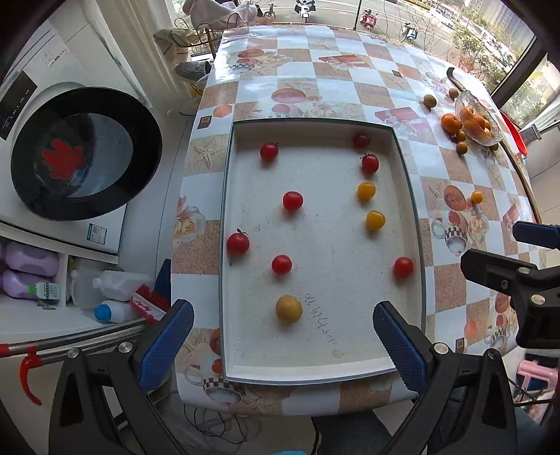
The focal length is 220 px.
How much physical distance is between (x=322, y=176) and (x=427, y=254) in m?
0.168

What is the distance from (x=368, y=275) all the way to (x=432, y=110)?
34.7 cm

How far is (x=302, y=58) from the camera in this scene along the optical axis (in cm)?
30.7

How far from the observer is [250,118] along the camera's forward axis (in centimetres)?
27.4

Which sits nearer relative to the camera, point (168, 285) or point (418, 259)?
point (418, 259)

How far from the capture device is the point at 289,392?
19.8 cm

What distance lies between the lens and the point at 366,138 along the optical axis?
24.5 cm

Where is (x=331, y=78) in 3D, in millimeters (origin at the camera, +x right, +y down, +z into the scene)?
(86, -279, 292)

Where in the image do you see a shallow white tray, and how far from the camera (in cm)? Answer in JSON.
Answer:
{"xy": [408, 196], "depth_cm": 21.8}

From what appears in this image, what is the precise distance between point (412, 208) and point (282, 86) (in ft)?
0.882

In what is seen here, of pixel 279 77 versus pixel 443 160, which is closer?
pixel 443 160

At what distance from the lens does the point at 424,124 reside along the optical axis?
274 millimetres

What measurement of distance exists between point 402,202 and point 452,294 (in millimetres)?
146

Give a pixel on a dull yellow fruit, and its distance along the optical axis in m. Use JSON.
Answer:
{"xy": [288, 309], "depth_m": 0.195}

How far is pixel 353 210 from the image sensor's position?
23.9 cm

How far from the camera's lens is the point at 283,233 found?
234 millimetres

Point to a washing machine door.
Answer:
[84, 154]

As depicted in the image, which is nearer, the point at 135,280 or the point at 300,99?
the point at 300,99

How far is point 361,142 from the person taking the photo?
0.249 meters

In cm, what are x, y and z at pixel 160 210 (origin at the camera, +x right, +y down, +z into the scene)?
(-53.3, -12.4, 83.2)
